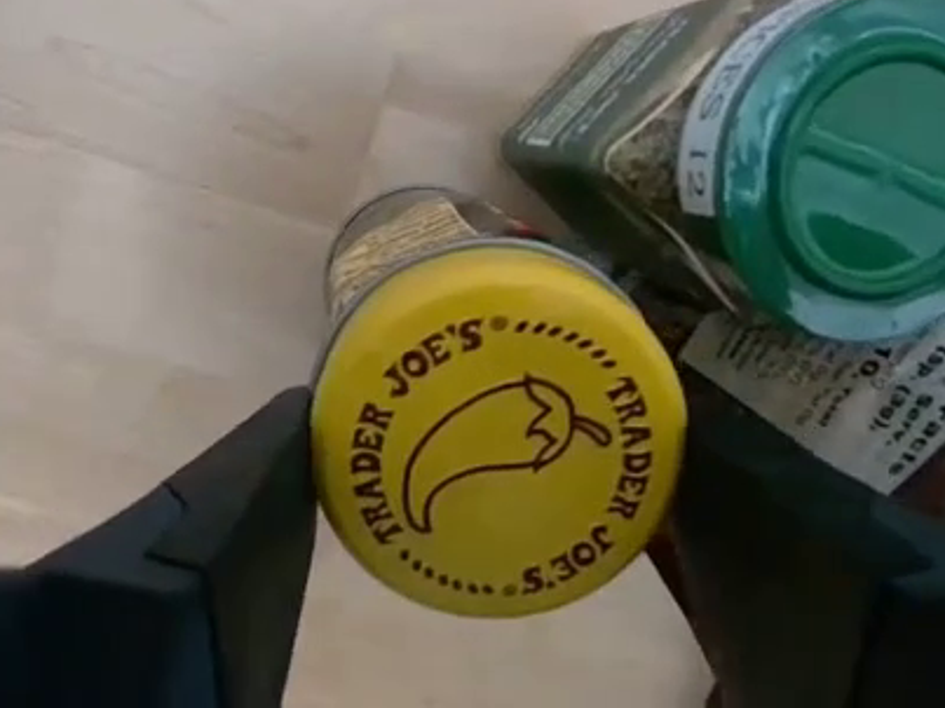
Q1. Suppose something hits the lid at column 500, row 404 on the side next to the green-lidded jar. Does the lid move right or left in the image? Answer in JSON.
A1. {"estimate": "left"}

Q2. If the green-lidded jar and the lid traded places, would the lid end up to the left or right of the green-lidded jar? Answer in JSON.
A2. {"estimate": "right"}

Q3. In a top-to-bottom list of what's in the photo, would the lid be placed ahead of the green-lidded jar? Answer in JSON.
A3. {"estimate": "no"}

